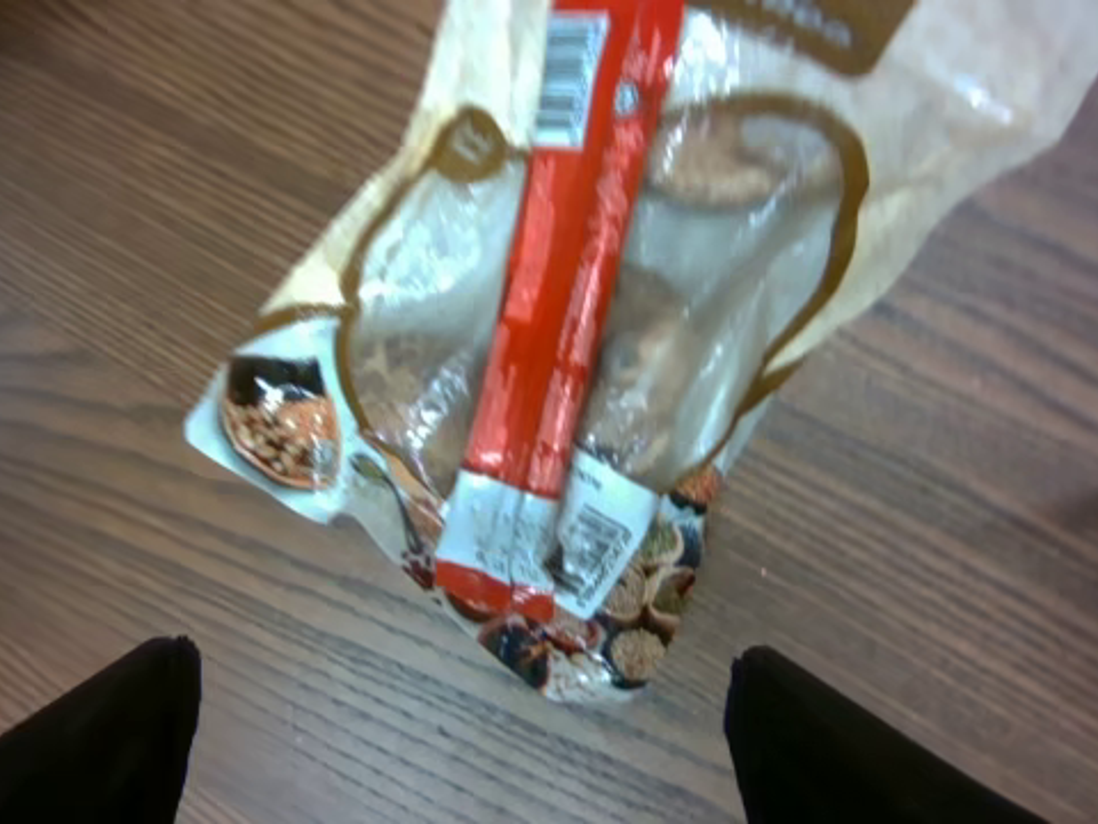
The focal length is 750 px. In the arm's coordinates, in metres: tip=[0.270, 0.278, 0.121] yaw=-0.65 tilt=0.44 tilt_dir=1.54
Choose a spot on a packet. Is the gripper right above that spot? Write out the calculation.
Packet: at (611, 369)
Spot straight below the gripper: (569, 522)
Gap right in the image ≈ 0.010 m
Gap up in the image ≈ 0.038 m
Image right, in the arm's axes = (cos(yaw), sin(yaw)) = (cos(-0.65), sin(-0.65)) = (0.796, -0.605)
Image up, in the arm's axes = (-sin(yaw), cos(yaw)) = (0.605, 0.796)
Move = gap right × image right + gap up × image up = 0.010 × (0.796, -0.605) + 0.038 × (0.605, 0.796) = (0.031, 0.024) m
Goal = tip + move = (0.270, 0.278) + (0.031, 0.024) = (0.301, 0.302) m
Distance to move = √(0.031² + 0.024²) = 0.039 m
Lined up (within 0.02 m)? 0.039 ≥ 0.02, so no
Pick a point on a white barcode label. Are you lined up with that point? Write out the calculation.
White barcode label: at (570, 72)
Spot straight below the gripper: (569, 522)
Gap right in the image ≈ -0.001 m
Gap up in the image ≈ 0.110 m
Image right, in the arm's axes = (cos(yaw), sin(yaw)) = (cos(-0.65), sin(-0.65)) = (0.796, -0.605)
Image up, in the arm's axes = (-sin(yaw), cos(yaw)) = (0.605, 0.796)
Move = gap right × image right + gap up × image up = -0.001 × (0.796, -0.605) + 0.110 × (0.605, 0.796) = (0.066, 0.088) m
Goal = tip + move = (0.270, 0.278) + (0.066, 0.088) = (0.336, 0.366) m
Distance to move = √(0.066² + 0.088²) = 0.110 m
Lined up (within 0.02 m)? 0.110 ≥ 0.02, so no
